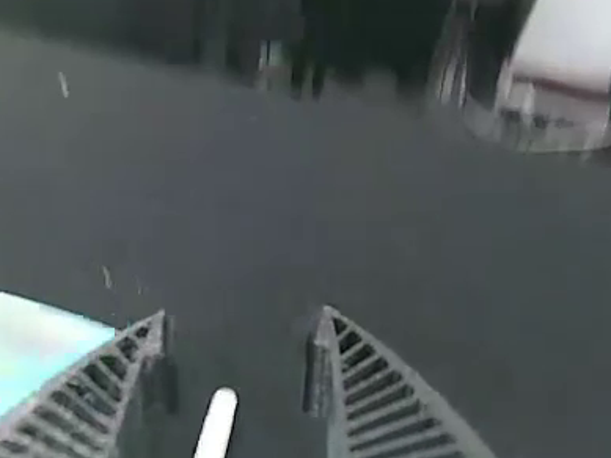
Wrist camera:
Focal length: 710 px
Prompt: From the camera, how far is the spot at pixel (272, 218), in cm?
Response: Close to 41.7 cm.

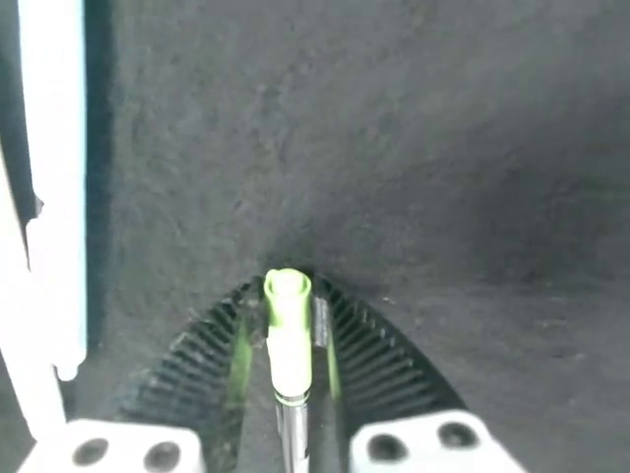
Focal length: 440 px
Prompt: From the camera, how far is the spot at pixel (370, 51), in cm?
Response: Close to 9.5 cm.

